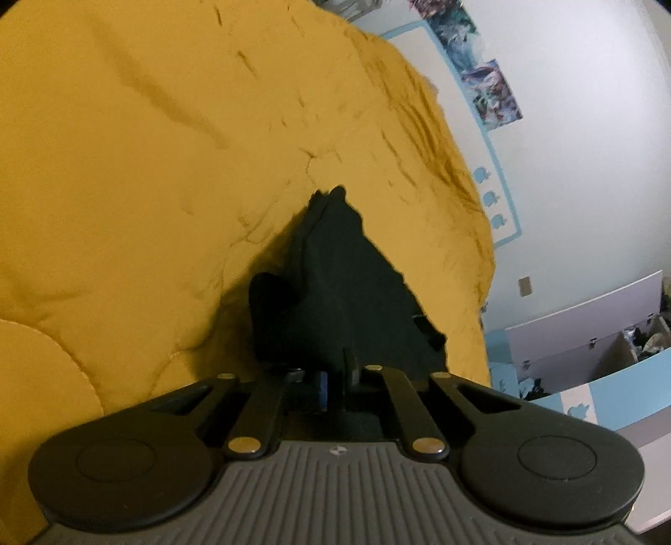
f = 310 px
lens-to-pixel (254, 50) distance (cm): 34
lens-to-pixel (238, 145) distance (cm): 26
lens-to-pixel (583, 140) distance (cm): 146
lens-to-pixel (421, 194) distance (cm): 114
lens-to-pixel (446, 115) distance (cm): 167
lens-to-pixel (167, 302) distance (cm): 15
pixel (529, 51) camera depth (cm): 130
